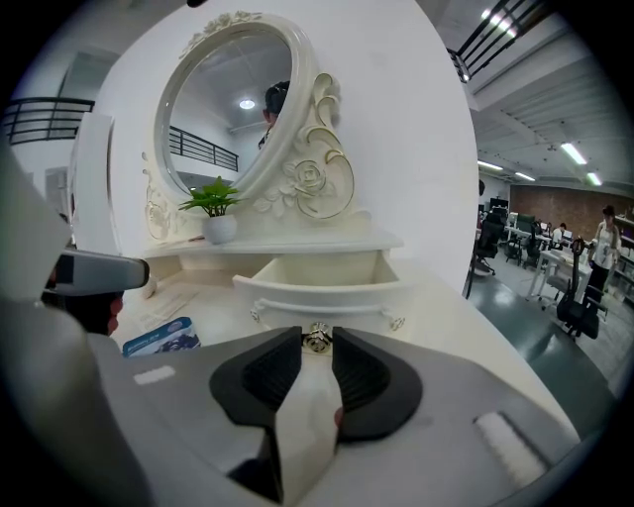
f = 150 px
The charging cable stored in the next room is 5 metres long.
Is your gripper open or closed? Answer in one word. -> Closed
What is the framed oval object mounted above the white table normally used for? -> Looking at your reflection
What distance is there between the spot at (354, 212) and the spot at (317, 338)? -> around 0.237 m
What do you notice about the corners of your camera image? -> They are dark from vignetting
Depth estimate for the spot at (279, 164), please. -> around 0.267 m
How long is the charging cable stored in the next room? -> 5 metres
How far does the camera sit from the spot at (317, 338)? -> around 0.112 m
